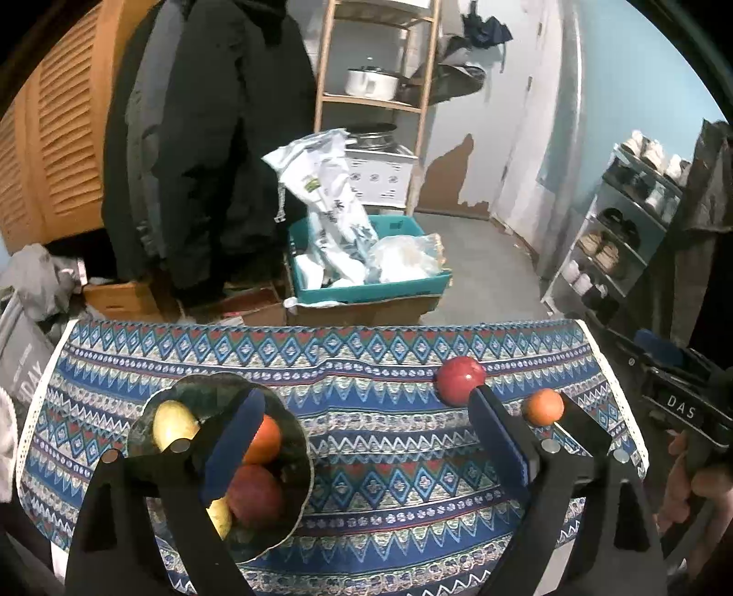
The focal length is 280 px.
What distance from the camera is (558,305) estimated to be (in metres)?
1.15

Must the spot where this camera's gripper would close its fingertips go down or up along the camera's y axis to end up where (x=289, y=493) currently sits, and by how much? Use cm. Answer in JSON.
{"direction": "down", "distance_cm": 16.4}

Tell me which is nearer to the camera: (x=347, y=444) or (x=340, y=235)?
(x=347, y=444)

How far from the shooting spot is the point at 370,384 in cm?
37.5

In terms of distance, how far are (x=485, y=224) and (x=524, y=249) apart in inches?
13.15

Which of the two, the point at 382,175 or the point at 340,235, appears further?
the point at 382,175

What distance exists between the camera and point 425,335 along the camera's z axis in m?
0.45

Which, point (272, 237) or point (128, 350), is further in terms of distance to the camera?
point (272, 237)

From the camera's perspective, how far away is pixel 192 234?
0.48 m

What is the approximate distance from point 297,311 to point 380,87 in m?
0.64

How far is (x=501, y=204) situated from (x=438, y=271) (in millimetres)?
1495

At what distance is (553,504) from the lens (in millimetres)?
45

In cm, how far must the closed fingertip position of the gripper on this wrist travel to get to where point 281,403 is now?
21.6

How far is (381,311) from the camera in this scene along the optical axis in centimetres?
62.9

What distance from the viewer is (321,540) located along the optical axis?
0.749ft

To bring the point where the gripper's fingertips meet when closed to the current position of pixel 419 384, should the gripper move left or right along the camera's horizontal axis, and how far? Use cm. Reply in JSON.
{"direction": "right", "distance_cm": 8.1}

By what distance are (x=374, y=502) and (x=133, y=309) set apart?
901 mm

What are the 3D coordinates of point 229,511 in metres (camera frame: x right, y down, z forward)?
(-0.145, 0.217, 0.217)

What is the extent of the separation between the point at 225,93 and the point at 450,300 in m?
1.05

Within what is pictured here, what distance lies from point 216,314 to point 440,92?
3.112 feet

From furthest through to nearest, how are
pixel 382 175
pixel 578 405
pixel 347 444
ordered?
pixel 382 175 > pixel 578 405 > pixel 347 444

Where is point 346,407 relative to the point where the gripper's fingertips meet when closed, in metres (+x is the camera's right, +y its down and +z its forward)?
(-0.023, 0.089, 0.210)

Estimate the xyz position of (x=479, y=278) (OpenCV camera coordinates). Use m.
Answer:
(0.561, -0.148, 1.286)

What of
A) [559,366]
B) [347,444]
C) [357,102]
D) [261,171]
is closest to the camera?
[347,444]

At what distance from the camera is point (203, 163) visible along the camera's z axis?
0.41 meters

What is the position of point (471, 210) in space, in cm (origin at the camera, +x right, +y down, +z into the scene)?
(74.5, -68.8, 177.7)

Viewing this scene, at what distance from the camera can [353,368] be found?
1.252 feet
